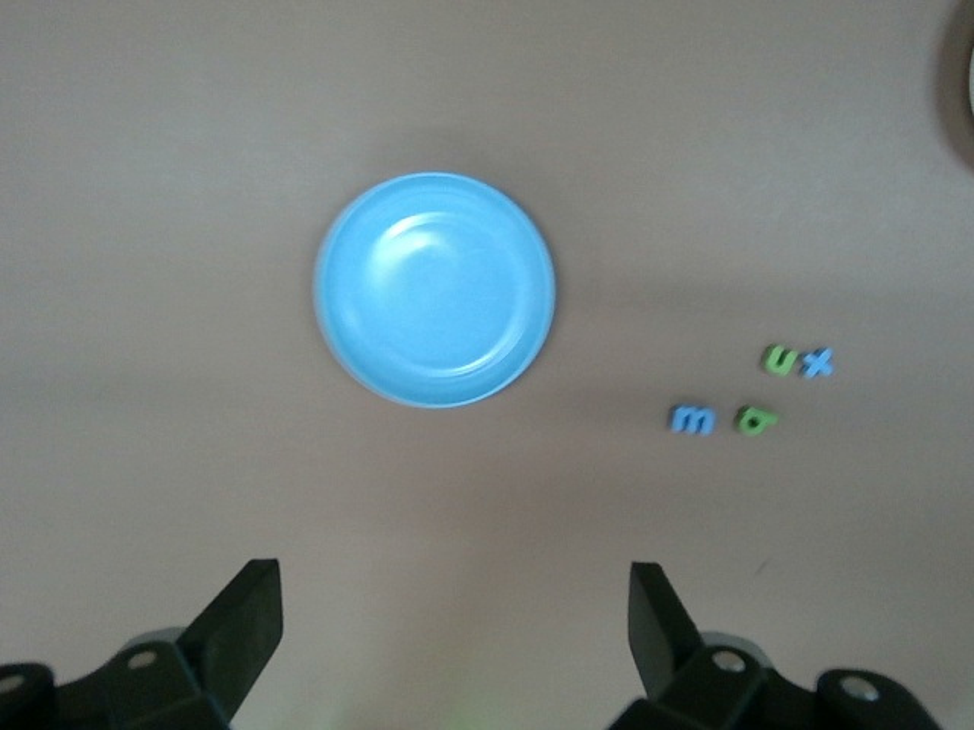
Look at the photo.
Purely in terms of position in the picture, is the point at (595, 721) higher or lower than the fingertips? lower
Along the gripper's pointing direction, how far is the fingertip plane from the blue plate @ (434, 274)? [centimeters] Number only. 36.5
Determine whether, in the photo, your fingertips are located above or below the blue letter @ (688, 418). below
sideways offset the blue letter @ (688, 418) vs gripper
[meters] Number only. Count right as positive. 0.194
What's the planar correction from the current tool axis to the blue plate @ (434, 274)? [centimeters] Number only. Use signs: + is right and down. [-4.1, -11.6]
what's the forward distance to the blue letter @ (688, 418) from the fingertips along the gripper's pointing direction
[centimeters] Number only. 38.9
